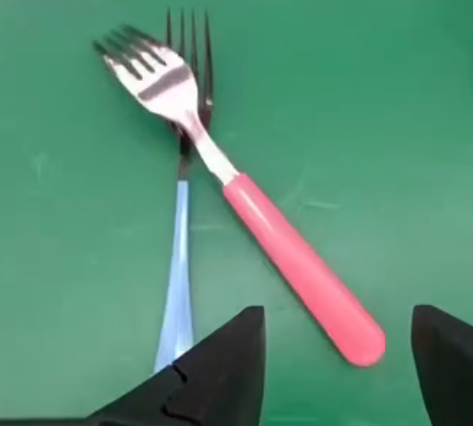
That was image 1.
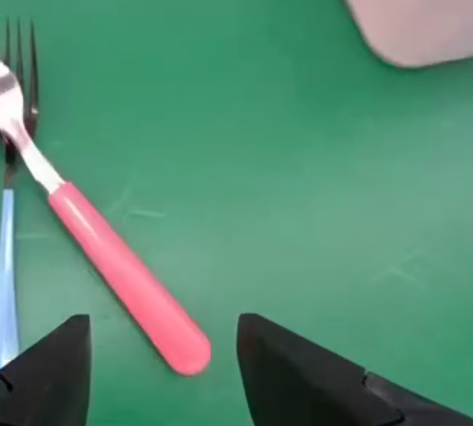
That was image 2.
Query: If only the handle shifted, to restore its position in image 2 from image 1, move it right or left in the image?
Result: left
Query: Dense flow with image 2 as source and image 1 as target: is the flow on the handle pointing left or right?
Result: right
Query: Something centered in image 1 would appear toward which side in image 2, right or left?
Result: left
